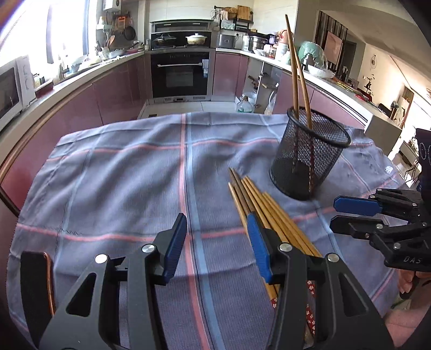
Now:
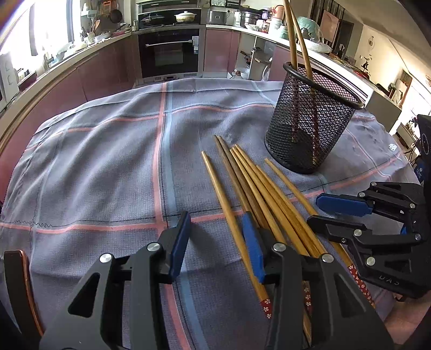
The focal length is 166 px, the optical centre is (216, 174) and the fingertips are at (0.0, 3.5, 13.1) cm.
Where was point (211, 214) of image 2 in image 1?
[227, 231]
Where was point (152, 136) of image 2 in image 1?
[176, 165]
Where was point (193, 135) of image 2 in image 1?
[211, 167]
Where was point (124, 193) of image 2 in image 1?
[154, 212]
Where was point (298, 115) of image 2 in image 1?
[297, 151]
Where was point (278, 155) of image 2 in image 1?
[280, 185]
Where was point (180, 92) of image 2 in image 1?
[198, 124]
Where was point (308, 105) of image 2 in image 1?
[305, 145]
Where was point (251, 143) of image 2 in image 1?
[259, 175]
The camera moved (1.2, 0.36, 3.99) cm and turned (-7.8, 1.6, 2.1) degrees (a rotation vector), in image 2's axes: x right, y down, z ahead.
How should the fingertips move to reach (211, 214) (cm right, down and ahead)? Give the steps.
Same point in image 1: (227, 231)
Lens distortion: small
Without the rotation = (227, 231) rotated by (7.8, -1.6, -2.1) degrees = (224, 206)
Shift in x = 224 - 211 = 13 px
Pixels from centre = 224 - 216 = 8 px
Depth = (focal length * move right - pixels from centre * move ahead) / shift = (166 * 1.2 - 8 * 3.99) / 13 = (199.2 - 31.92) / 13 = 167.28 / 13 = 12.9 cm
Right of the camera = (x - centre x) * depth / focal length = (211 - 216) * 12.9 / 166 = -0.4 cm
Down from the camera = (y - centre y) * depth / focal length = (214 - 174) * 12.9 / 166 = 3.1 cm
From the fingertips = (right, down, depth) - fingertips = (-0.4, 3.1, 12.9) - (0.0, 3.5, 13.1) = (-0.4, -0.4, -0.2) cm
Between the fingers? yes
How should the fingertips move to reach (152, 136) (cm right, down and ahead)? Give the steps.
Same point in image 1: (176, 165)
Lens distortion: too large to triangulate
Depth ≈ 17.4 cm
Right of the camera ≈ -7.3 cm
Down from the camera ≈ -4.2 cm
From the fingertips = (right, down, depth) - fingertips = (-7.3, -4.2, 17.4) - (0.0, 3.5, 13.1) = (-7.3, -7.7, 4.3) cm
Between the fingers? no
